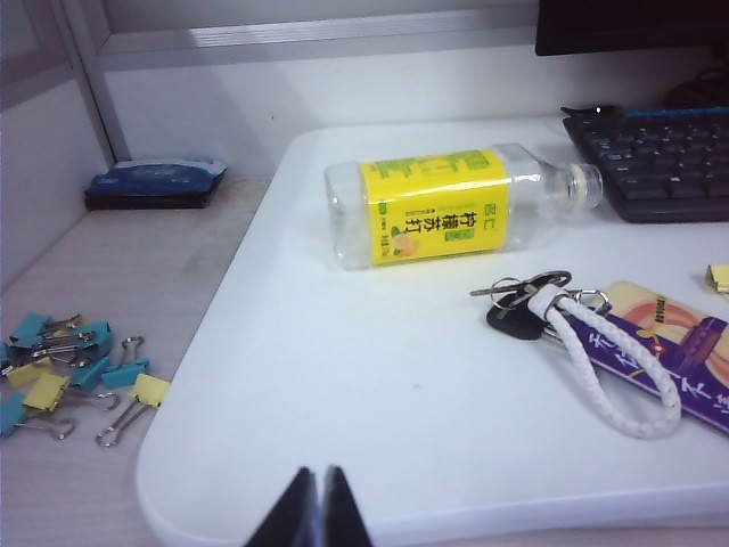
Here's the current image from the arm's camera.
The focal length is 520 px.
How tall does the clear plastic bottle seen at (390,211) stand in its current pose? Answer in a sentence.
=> I'd say 5.9 centimeters.
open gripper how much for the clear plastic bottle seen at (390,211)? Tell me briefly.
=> Maybe 6.2 centimeters.
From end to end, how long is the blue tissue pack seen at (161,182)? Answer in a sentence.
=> It comes to about 13.5 centimeters.
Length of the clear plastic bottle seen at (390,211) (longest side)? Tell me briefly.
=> 17.4 centimeters, roughly.
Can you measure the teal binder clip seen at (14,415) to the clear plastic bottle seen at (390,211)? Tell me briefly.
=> ~25.0 centimeters
